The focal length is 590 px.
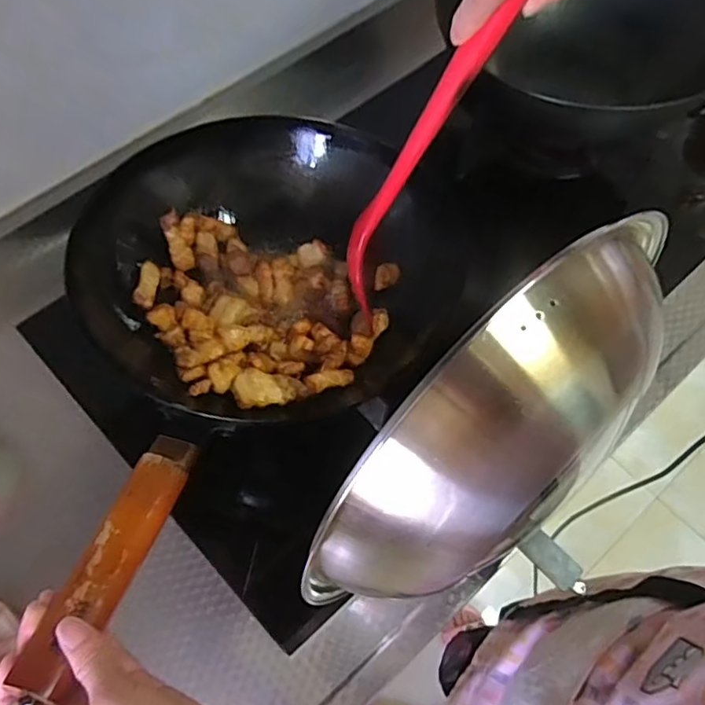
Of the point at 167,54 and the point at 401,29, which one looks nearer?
the point at 167,54

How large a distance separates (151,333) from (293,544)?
0.29 meters

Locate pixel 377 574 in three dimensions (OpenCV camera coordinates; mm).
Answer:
(15, 135, 342)

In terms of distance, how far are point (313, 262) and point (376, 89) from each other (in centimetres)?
34.2

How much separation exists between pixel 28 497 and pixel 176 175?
0.34 meters

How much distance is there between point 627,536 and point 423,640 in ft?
3.19

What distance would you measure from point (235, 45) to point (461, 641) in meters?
0.84

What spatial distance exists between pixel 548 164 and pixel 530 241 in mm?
98

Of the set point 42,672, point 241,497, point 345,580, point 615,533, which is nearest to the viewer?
point 42,672

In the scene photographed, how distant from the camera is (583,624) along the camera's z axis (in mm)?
418

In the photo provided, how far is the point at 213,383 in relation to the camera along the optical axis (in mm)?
483

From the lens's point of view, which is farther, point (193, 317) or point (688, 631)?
point (193, 317)

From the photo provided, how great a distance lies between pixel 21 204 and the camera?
0.63 m

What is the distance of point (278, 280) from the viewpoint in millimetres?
561

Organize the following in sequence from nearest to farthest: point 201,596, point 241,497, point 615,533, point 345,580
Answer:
1. point 345,580
2. point 201,596
3. point 241,497
4. point 615,533

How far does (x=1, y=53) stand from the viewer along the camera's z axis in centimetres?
54.7

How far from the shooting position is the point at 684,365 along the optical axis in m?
0.63

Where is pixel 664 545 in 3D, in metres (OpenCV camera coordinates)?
(0.688, 0.429, 1.257)

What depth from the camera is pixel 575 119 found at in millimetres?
585

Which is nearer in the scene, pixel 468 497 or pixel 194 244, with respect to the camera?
pixel 468 497

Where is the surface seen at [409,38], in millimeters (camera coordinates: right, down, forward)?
(87, -473, 979)

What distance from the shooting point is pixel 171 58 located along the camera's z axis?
663mm

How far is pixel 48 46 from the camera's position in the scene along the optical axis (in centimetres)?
57.1
